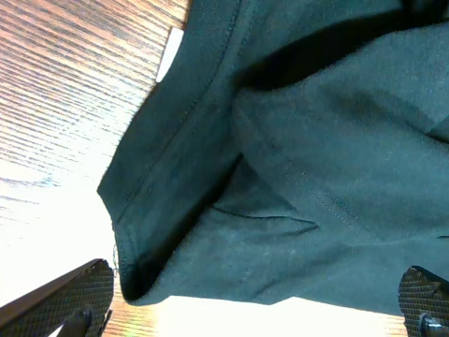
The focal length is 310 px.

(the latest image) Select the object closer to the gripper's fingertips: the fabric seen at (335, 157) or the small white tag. fabric
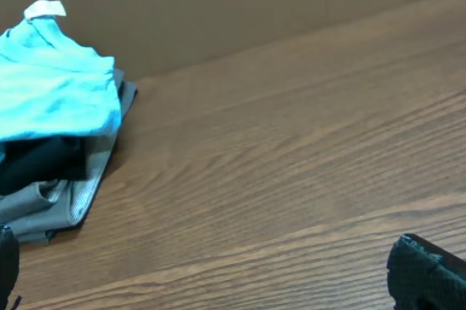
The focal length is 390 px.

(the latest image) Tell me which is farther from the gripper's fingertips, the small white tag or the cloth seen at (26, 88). small white tag
